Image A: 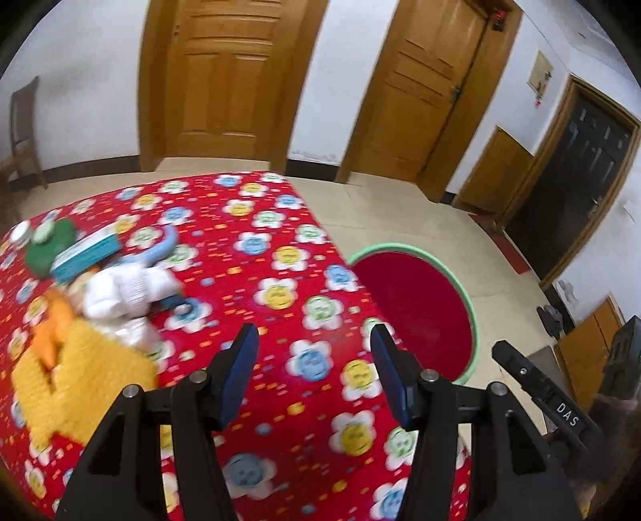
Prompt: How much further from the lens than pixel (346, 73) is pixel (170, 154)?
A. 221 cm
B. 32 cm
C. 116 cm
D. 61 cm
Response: B.

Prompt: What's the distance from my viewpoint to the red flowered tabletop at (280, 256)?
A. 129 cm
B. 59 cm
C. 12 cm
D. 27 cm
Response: D.

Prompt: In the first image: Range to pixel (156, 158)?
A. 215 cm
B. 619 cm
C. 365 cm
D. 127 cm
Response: D.

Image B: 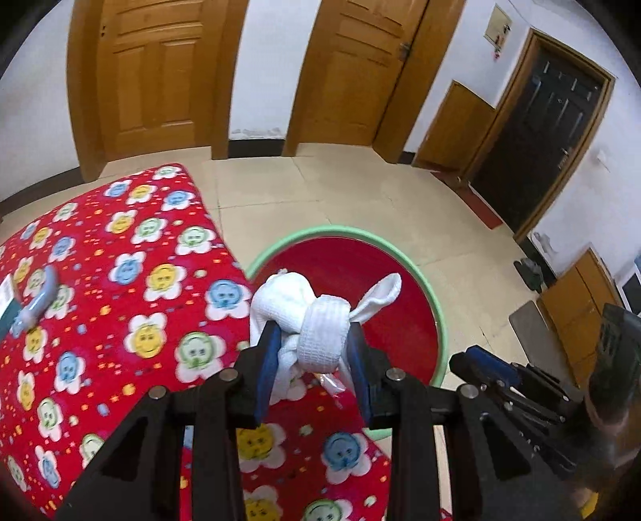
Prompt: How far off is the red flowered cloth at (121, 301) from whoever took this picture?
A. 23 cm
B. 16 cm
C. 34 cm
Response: B.

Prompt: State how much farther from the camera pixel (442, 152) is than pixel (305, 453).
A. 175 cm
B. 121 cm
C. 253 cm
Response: A.

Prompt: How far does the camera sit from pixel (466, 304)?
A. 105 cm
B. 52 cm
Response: A.

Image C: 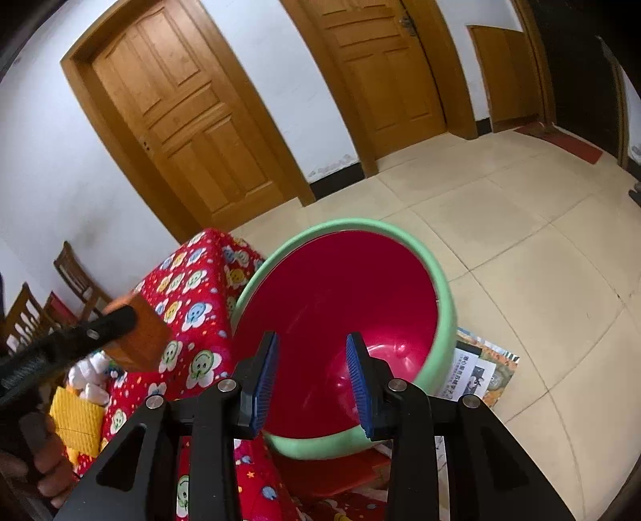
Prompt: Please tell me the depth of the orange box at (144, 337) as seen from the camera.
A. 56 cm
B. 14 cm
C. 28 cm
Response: B.

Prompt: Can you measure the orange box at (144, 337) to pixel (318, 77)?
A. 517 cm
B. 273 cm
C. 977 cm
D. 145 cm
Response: D.

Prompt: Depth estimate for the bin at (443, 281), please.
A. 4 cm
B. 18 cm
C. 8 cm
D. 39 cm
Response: B.

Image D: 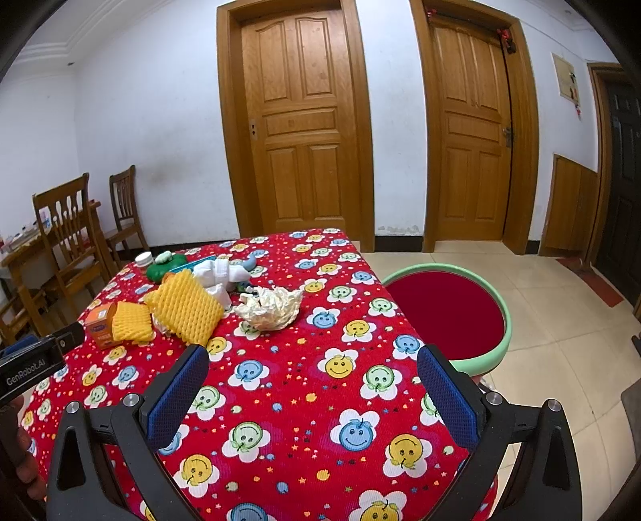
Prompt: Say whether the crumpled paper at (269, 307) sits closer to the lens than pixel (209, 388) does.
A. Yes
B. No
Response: B.

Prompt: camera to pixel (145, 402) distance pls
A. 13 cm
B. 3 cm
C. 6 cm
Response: C.

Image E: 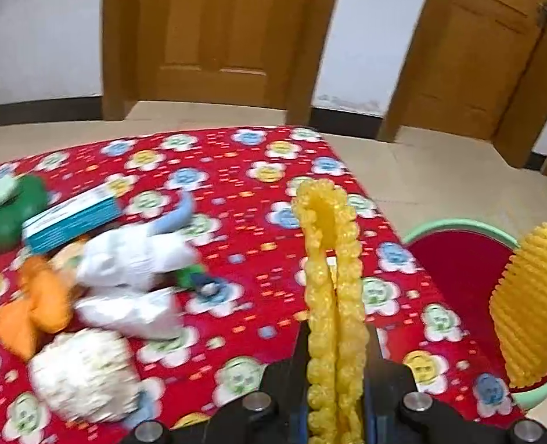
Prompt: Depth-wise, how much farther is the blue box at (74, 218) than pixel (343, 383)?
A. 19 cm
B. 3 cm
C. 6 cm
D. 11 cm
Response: A.

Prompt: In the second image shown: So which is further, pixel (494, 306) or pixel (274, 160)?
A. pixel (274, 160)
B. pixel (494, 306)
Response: A.

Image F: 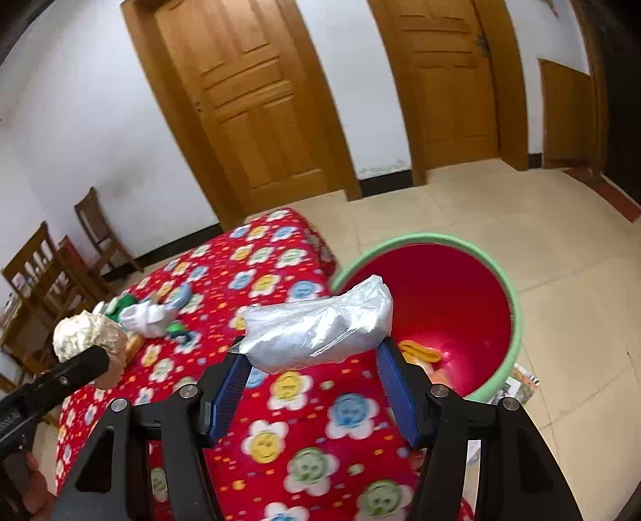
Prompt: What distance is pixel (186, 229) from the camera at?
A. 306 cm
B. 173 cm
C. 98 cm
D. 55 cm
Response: B.

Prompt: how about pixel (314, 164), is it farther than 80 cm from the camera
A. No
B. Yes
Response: B.

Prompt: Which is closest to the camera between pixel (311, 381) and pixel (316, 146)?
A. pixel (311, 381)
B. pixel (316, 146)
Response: A.

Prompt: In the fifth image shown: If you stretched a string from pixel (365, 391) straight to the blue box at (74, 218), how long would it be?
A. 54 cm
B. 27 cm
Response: B.

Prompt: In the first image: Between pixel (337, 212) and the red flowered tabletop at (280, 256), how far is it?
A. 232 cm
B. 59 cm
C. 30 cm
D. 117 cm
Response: D.

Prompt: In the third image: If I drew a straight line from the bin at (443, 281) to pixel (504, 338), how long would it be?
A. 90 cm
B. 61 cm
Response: B.

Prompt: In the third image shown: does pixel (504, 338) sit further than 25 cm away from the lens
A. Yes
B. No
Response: A.

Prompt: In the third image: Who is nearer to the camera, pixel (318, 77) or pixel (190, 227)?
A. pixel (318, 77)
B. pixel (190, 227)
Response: A.

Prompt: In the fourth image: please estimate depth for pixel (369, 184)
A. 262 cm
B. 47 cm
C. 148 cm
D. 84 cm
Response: C.

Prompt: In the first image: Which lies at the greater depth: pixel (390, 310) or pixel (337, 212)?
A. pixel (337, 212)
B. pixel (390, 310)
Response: A.

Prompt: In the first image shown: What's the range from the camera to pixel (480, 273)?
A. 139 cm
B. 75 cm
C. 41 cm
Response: A.

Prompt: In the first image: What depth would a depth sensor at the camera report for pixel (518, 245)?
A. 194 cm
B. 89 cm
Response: A.

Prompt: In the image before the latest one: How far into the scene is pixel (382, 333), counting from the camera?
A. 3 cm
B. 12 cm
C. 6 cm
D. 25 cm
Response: D.

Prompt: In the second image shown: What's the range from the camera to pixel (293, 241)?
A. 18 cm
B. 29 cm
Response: B.

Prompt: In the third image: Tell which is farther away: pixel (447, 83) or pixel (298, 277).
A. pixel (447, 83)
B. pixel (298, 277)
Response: A.

